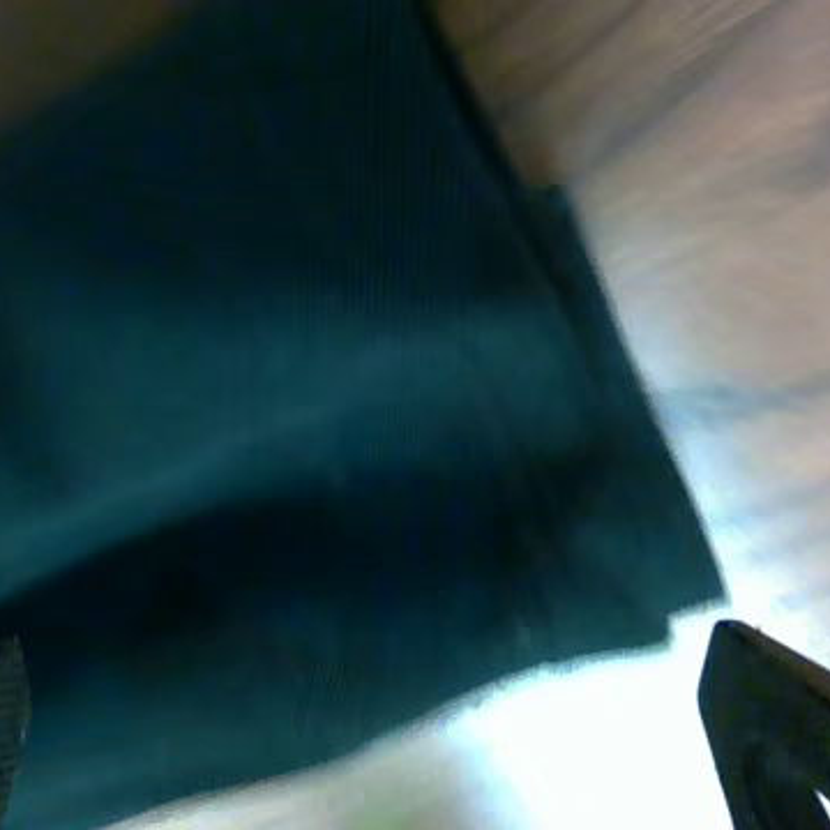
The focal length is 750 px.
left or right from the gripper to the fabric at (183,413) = left
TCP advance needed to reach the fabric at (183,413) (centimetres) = 3.6
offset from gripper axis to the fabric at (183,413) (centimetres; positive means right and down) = -2.8, -2.2
